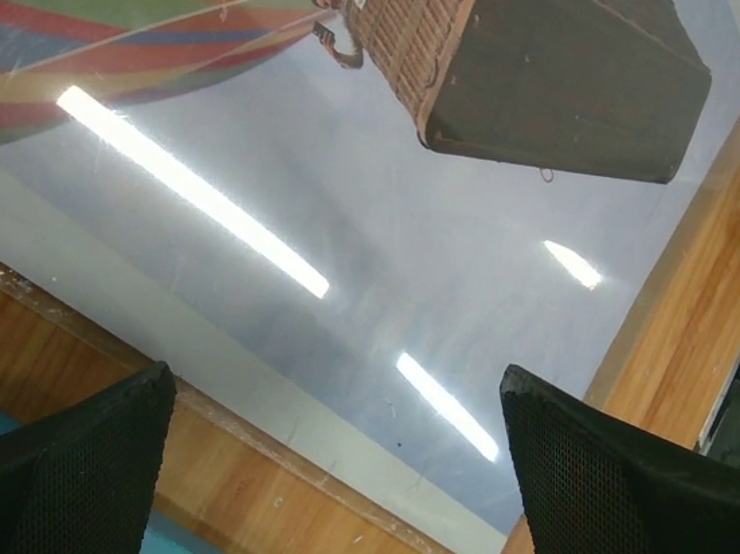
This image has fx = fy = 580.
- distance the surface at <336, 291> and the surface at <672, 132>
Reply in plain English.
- It's about 7.7 inches.
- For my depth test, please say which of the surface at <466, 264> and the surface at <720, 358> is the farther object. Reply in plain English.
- The surface at <720, 358> is further.
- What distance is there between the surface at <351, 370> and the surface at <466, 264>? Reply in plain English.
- About 2.3 inches apart.
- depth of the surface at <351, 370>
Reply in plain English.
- The depth is 7.4 inches.
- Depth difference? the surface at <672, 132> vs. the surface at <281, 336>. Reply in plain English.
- The surface at <672, 132> sits 4.4 inches further back.
